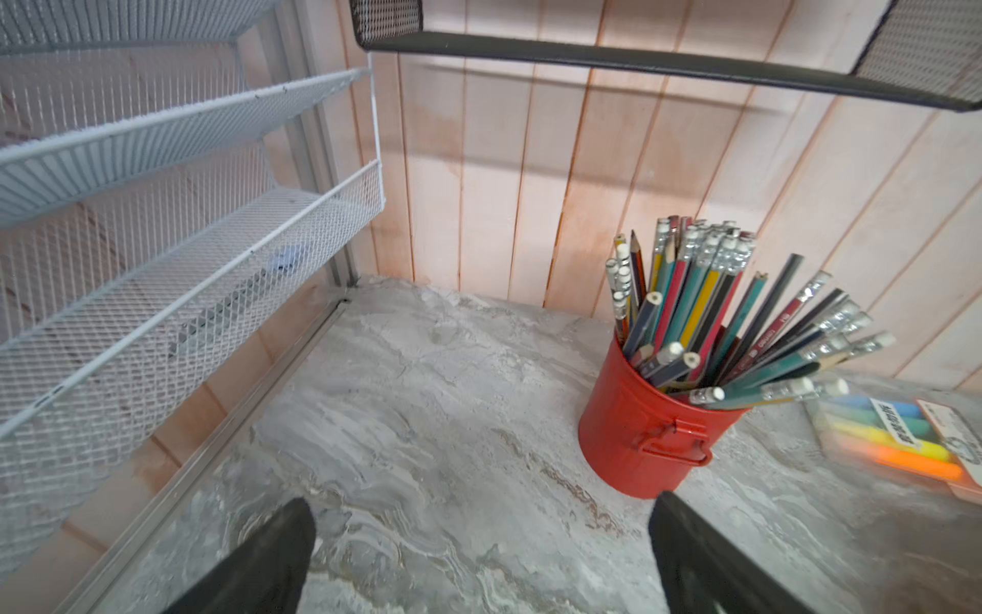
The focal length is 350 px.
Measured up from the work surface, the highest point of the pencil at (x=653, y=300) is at 7.0 inches.
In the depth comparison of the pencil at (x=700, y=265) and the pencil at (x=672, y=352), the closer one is the pencil at (x=672, y=352).
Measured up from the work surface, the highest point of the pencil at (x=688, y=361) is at 6.5 inches.
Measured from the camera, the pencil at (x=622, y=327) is 8.5 inches away.
